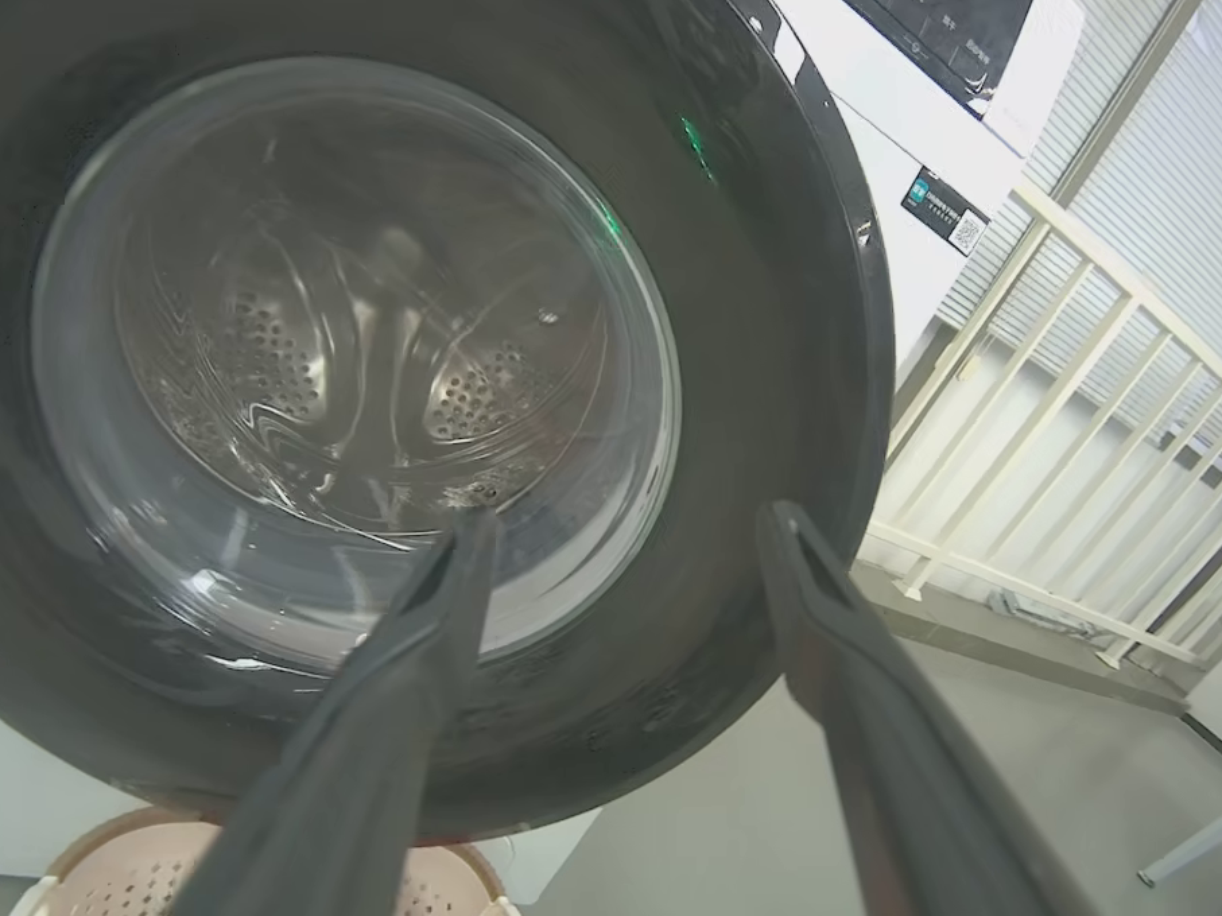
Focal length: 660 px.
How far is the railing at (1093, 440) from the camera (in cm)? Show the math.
True size ≈ 90.5 cm
Opposite edges: (963, 591), (1190, 329)
Size in the image = √((1190 - 963)² + (591 - 329)²) = 347 px
Depth = focal length × true size / size in the image = 660 × 90.5 / 347 = 172.1 cm
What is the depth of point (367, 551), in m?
0.409
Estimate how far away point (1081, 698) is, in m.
1.983
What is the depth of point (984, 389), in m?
1.632
